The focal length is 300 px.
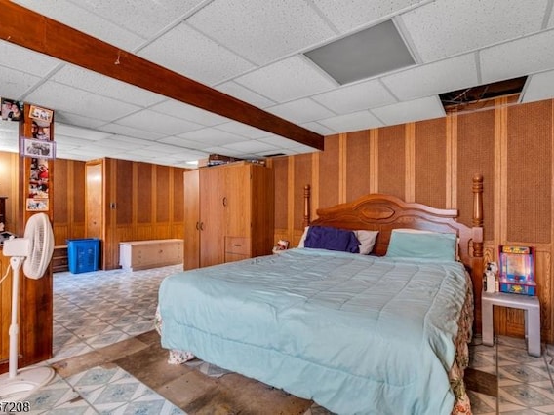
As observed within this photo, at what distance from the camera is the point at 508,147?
3124 mm

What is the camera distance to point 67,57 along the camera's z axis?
1.97 metres

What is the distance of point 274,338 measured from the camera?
1.88m

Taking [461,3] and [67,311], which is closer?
[461,3]

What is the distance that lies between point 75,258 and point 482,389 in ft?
22.1

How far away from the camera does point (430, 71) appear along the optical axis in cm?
237

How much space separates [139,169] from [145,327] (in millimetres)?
4596

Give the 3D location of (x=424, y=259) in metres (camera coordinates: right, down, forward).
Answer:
(1.57, 0.55, 3.13)

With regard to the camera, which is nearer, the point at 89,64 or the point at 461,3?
the point at 461,3

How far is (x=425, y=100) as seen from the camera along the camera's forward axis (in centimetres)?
301

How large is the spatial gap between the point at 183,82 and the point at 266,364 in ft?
7.55

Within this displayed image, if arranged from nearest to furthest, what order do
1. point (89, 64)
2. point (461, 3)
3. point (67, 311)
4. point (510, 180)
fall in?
point (461, 3) → point (89, 64) → point (510, 180) → point (67, 311)

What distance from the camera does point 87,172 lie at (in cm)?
683

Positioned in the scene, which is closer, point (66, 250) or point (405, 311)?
point (405, 311)

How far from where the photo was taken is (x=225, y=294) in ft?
7.17

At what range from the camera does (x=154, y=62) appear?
2.35 metres

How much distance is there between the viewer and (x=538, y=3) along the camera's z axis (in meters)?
1.58

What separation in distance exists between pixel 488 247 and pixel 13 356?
442 centimetres

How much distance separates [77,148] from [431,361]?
5906 millimetres

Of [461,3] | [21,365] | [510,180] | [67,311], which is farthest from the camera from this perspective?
[67,311]

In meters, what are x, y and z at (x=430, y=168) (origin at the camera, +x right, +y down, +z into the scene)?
(1.91, -0.49, 3.65)

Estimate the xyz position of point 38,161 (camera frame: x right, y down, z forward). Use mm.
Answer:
(-2044, -398, 2684)

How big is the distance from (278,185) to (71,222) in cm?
471
